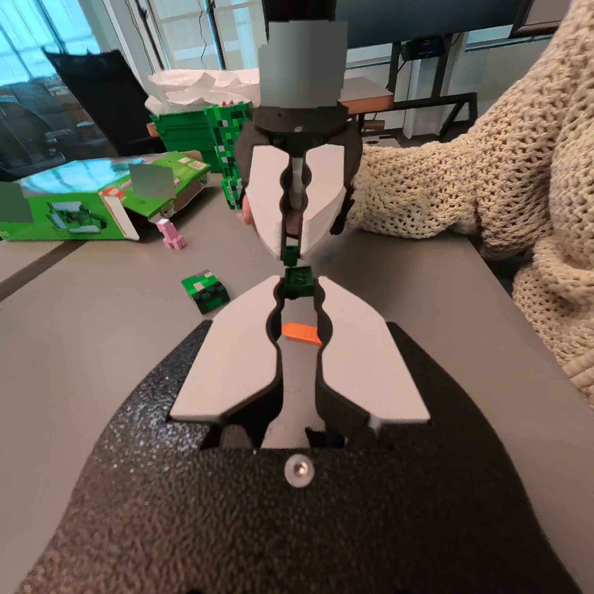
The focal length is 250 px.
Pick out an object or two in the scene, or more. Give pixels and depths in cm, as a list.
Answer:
- dark green plate (299, 280): 13.1 cm

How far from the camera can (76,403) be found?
193 millimetres

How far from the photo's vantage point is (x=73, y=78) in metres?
0.97

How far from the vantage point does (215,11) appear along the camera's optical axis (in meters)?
3.02

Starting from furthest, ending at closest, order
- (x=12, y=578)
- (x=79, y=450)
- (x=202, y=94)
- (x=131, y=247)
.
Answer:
(x=202, y=94)
(x=131, y=247)
(x=79, y=450)
(x=12, y=578)

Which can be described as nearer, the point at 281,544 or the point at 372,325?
the point at 281,544

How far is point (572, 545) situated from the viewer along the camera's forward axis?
0.11m

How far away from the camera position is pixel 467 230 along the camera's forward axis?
11.54 inches

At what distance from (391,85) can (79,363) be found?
3.06 m

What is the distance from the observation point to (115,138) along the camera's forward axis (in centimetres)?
106.7

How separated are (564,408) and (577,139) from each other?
17.9cm

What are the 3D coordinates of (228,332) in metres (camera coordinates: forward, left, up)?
(0.089, 0.025, -0.013)

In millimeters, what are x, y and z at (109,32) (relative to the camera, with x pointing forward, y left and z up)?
(2974, 2242, 3162)

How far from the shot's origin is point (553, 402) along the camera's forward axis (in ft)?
0.52

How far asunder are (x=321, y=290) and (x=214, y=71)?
613 millimetres

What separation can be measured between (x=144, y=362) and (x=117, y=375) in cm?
2.1

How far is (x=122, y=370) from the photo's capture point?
0.21 m

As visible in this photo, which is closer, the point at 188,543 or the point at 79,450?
the point at 188,543
